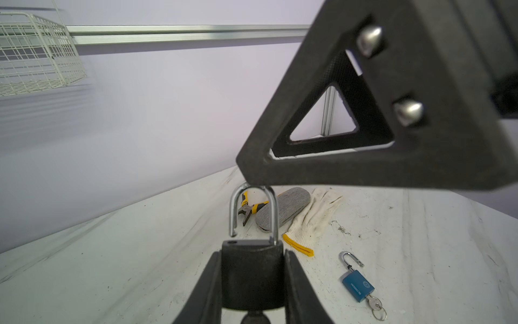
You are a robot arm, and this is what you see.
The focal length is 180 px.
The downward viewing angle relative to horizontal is 31°.
